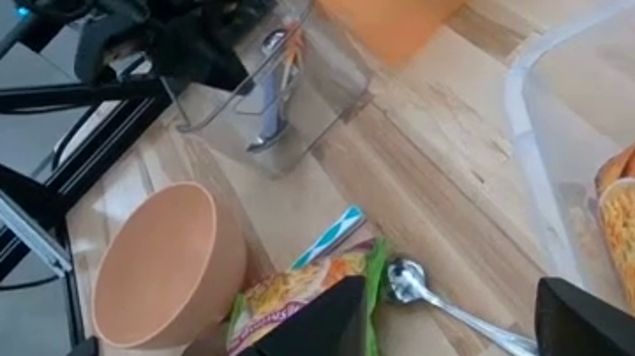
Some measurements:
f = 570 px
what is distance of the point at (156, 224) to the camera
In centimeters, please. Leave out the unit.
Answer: 56.2
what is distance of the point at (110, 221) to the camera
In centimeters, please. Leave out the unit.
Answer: 74.3
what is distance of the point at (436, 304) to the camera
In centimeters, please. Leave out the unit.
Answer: 38.9
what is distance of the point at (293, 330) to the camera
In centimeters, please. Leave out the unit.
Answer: 8.1
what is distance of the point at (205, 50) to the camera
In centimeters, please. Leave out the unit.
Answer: 48.6
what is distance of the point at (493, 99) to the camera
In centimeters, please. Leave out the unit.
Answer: 45.3
